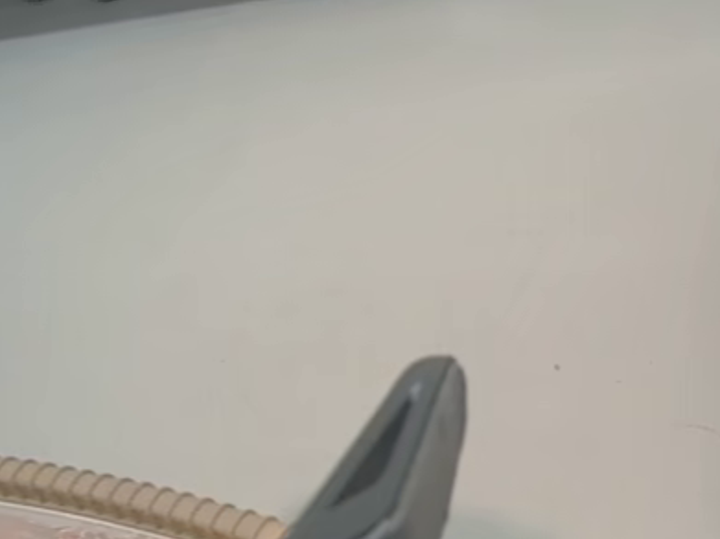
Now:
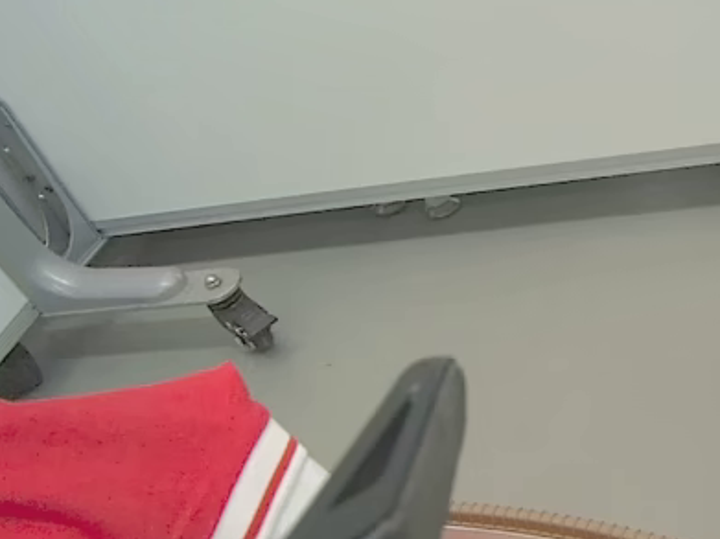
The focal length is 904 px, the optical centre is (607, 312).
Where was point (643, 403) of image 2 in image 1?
[361, 246]
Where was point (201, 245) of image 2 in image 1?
out of view
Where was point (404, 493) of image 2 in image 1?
on the gripper
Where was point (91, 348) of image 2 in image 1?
out of view
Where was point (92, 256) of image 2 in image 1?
out of view
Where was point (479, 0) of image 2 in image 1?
out of view
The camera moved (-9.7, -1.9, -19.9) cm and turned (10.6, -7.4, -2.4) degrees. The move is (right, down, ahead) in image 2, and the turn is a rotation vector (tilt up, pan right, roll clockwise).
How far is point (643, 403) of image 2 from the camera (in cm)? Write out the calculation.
Match in image 1: (361, 246)
Lens distortion: small
With the camera's turn undone = (361, 246) rotated by (-10.6, 7.4, 2.4) degrees = (482, 406)
Shift in x = 482 - 643 = -161 px
Pixels from centre = 482 - 607 = -125 px
Depth = (focal length · move right - pixels from centre · move ahead) / shift = (904 · (-9.7) - (-125) · (-19.9)) / (-161) = (-8768.8 - 2487.5) / (-161) = -11256.3 / (-161) = 69.9 cm
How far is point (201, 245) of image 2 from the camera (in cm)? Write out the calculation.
Match in image 1: out of view, so can't triangulate
Depth ≈ 101.4 cm
